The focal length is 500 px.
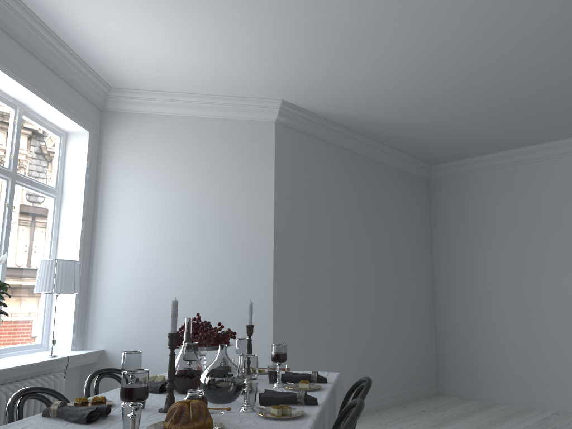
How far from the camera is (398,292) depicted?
664 cm

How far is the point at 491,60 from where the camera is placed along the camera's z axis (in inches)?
169

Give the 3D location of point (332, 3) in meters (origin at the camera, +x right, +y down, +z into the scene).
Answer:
(0.33, -1.49, 3.49)

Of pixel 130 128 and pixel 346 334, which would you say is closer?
pixel 130 128

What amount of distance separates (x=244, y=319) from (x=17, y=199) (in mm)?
2269

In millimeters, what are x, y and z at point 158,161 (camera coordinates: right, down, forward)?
(-1281, -530, 4970)

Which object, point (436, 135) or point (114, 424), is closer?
point (114, 424)

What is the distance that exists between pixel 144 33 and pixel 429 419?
4888 mm

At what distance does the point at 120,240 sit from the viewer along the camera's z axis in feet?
15.7

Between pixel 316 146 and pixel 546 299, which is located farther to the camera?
pixel 546 299

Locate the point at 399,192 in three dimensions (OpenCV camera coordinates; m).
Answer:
(1.59, -0.30, 6.97)

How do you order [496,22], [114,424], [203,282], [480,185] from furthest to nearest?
[480,185]
[203,282]
[496,22]
[114,424]

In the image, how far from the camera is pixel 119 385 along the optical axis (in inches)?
179

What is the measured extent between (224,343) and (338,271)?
3.12 meters

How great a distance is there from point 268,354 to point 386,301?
86.3 inches

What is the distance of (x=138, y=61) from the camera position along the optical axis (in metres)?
4.34

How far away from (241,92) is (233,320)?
2258 mm

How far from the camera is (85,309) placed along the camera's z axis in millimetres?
4613

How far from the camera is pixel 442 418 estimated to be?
18.4ft

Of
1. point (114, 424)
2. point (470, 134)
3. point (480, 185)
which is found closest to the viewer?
point (114, 424)

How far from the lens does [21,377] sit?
347cm

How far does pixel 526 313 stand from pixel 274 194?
3823 millimetres

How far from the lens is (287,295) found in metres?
5.06
